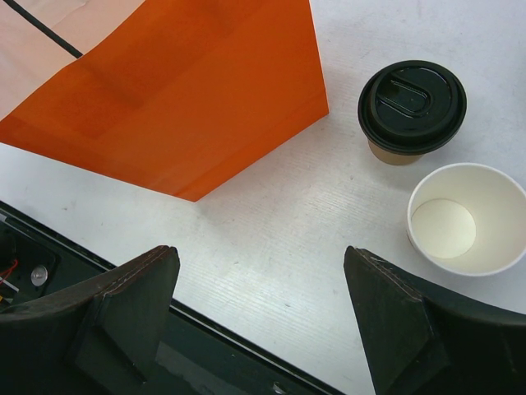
> Would the gripper be moving toward the black round plastic lid if it traveled left? Return a boolean.
False
> Determine whether the gripper fingers lie to the left or right of the orange bag at x=198, y=85 in image coordinates.
right
